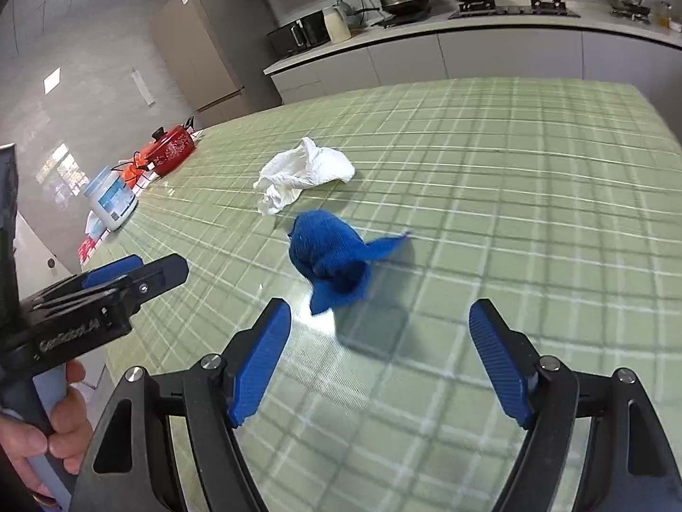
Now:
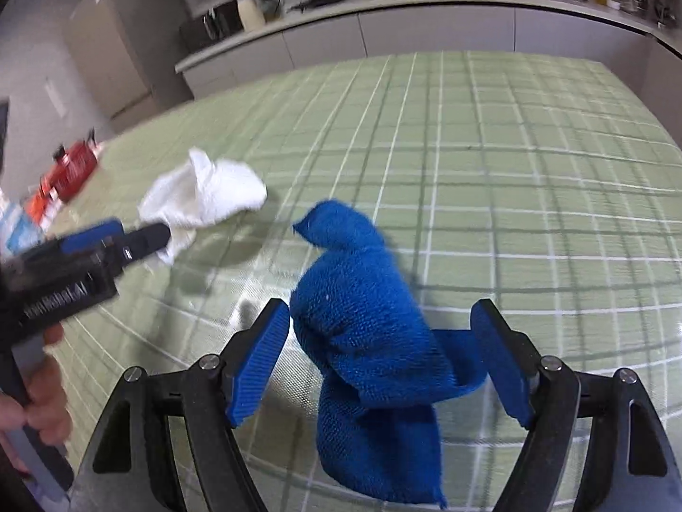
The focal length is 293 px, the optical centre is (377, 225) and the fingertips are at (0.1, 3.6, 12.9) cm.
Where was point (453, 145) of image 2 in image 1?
[487, 149]
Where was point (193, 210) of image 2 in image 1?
[303, 175]
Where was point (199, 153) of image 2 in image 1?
[309, 140]
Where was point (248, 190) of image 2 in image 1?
[342, 167]
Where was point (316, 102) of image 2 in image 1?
[394, 114]
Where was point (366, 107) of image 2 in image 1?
[430, 120]
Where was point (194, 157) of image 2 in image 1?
[306, 141]
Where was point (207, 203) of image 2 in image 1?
[314, 171]
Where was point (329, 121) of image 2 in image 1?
[403, 128]
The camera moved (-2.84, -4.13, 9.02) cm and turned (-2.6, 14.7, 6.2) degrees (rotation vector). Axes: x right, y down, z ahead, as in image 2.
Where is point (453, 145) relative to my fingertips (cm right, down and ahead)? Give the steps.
Match in image 1: (487, 149)
Lens distortion: too large to triangulate
Depth by eye ≈ 21.0 cm
Right of the camera ≈ 5.8 cm
Down from the camera ≈ -6.1 cm
Offset = (right, down, depth) − fingertips = (5.8, -6.1, 21.0) − (0.1, 3.6, 12.9) = (5.7, -9.7, 8.1) cm
Between the fingers? no
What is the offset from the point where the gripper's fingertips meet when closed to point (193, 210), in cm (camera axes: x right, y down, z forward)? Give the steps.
Match in image 1: (303, 175)
Lens distortion: noticeable, but triangulation still works here
With the camera's turn undone = (303, 175) rotated by (2.6, -14.7, -6.2) degrees = (208, 169)
Shift in y = 169 − 210 = -41 px
Pixels from centre = 169 − 225 = -56 px
Depth = (focal length × move down − pixels from centre × move ahead) ÷ shift = (293 × (-4.13) − (-56) × 9.02) ÷ (-41) = (-1210.09 − (-505.12)) ÷ (-41) = -704.97 ÷ (-41) = 17.2 cm
Right of the camera ≈ -12.7 cm
Down from the camera ≈ -1.0 cm
Offset = (right, down, depth) − fingertips = (-12.7, -1.0, 17.2) − (0.1, 3.6, 12.9) = (-12.8, -4.6, 4.3) cm
Between the fingers? no
